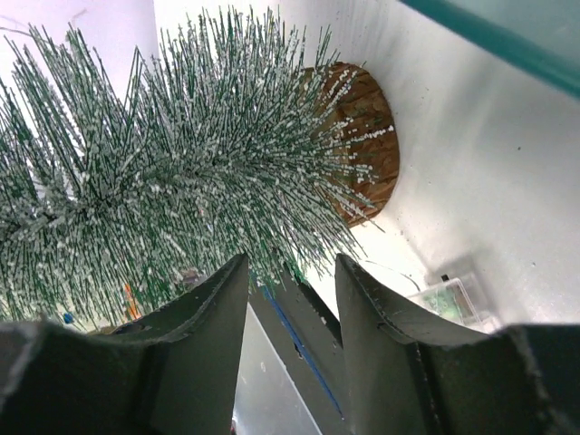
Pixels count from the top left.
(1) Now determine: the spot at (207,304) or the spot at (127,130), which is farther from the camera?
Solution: The spot at (127,130).
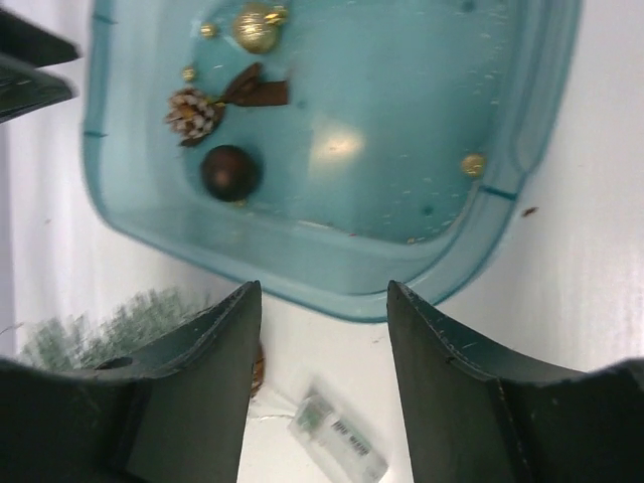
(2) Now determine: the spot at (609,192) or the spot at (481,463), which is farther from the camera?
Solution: The spot at (609,192).
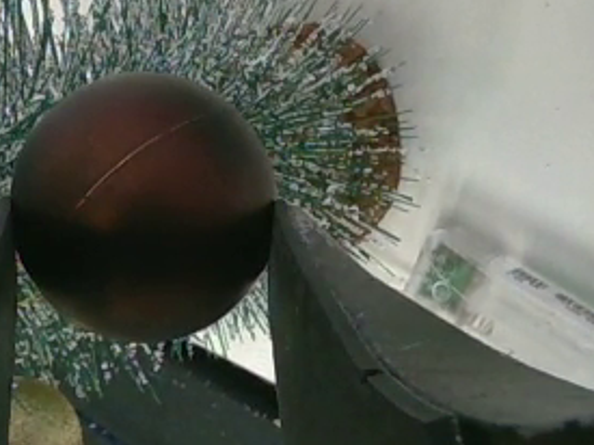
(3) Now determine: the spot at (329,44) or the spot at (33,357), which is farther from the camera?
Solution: The spot at (329,44).
